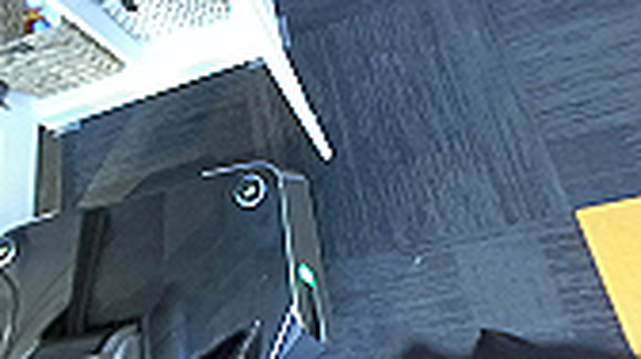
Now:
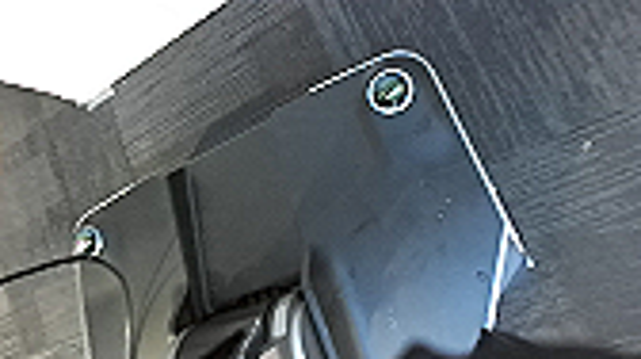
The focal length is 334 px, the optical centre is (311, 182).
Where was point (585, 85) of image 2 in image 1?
[424, 214]
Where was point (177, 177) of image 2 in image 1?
[92, 215]
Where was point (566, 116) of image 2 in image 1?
[408, 233]
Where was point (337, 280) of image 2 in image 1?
[176, 321]
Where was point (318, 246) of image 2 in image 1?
[172, 292]
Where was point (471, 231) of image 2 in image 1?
[271, 302]
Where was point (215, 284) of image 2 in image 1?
[90, 308]
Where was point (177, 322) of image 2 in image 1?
[47, 332]
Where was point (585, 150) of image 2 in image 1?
[416, 263]
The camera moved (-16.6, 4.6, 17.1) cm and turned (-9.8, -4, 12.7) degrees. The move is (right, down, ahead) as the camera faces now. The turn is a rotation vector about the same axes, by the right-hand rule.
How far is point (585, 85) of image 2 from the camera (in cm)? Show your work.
In image 1: (424, 214)
Lens distortion: small
Without the rotation = (424, 214) rotated by (9.8, 4, -12.7) degrees = (449, 128)
Disparity in x = 449 − 585 = -136 px
Pixels from centre = 449 − 311 = 138 px
Depth = (focal length × move right − pixels from centre × move ahead) ÷ disparity = (334 × (-16.6) − 138 × 17.1) ÷ (-136) = (-5544.4 − 2359.8) ÷ (-136) = -7904.2 ÷ (-136) = 58.1 cm
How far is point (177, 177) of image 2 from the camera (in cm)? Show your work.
In image 1: (92, 215)
Lens distortion: small
Without the rotation = (92, 215) rotated by (9.8, 4, -12.7) degrees = (132, 200)
Disparity in x = 132 − 177 = -45 px
Pixels from centre = 132 − 311 = -179 px
Depth = (focal length × move right − pixels from centre × move ahead) ÷ disparity = (334 × (-16.6) − (-179) × 17.1) ÷ (-45) = (-5544.4 − (-3060.9)) ÷ (-45) = -2483.5 ÷ (-45) = 55.2 cm
